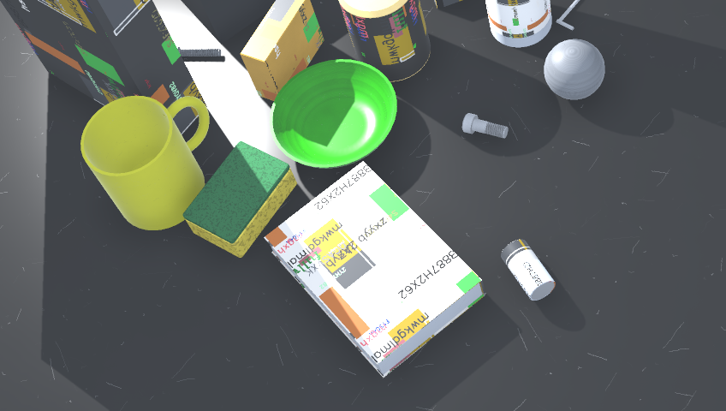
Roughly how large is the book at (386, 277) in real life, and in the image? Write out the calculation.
Actual span ~ 17.3 cm
Edges: (316, 198), (437, 334)
Span in pixels = sqrt((437 - 316)**2 + (334 - 198)**2) = 182 px
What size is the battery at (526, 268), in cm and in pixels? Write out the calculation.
Actual span ~ 5.5 cm
Edges: (509, 244), (546, 295)
Span in pixels = sqrt((546 - 509)**2 + (295 - 244)**2) = 63 px
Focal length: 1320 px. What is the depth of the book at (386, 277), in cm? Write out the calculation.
Distance from the camera = focal length * actual span / span in pixels = 1320 * 17.3 / 182 = 125.5 cm
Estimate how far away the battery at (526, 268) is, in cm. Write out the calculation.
Distance from the camera = focal length * actual span / span in pixels = 1320 * 5.5 / 63 = 115.2 cm
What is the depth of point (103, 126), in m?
1.245
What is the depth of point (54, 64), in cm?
136.2
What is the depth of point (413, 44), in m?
1.268
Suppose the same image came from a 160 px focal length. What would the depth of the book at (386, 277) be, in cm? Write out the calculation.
Distance from the camera = focal length * actual span / span in pixels = 160 * 17.3 / 182 = 15.2 cm
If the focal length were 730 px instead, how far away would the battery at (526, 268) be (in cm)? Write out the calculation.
Distance from the camera = focal length * actual span / span in pixels = 730 * 5.5 / 63 = 63.7 cm
